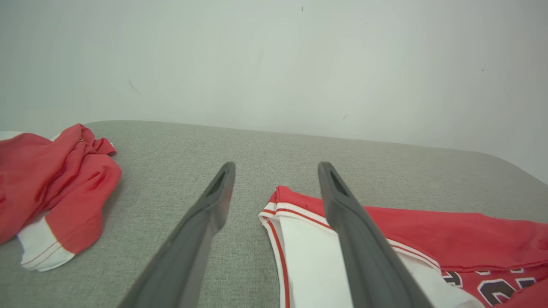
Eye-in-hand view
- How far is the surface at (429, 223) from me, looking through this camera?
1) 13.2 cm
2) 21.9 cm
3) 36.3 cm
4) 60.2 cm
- 2) 21.9 cm
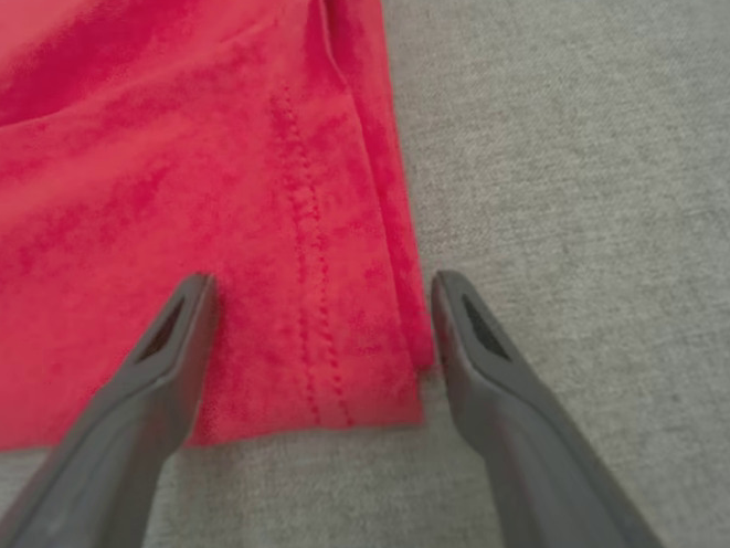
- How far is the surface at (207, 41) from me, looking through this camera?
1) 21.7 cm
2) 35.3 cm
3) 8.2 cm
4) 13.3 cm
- 4) 13.3 cm
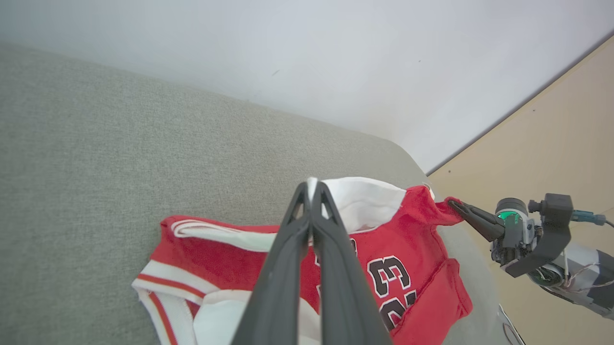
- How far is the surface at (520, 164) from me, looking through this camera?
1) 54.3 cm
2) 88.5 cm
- 2) 88.5 cm
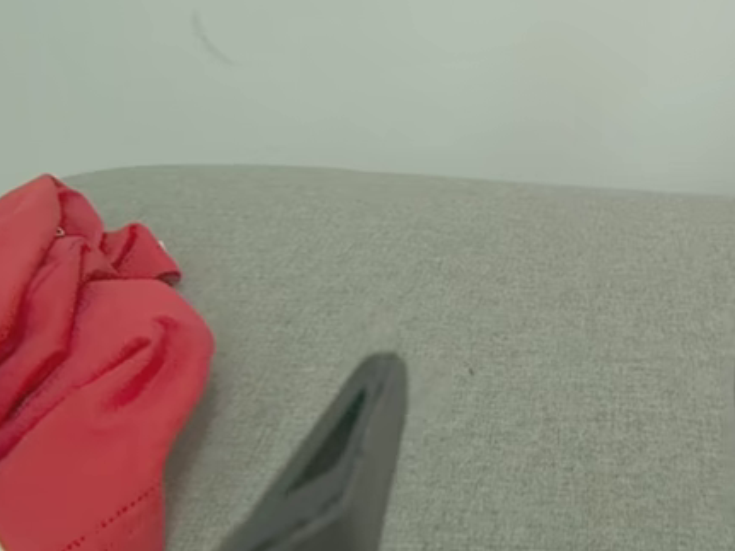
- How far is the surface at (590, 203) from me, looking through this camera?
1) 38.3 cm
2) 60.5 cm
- 1) 38.3 cm
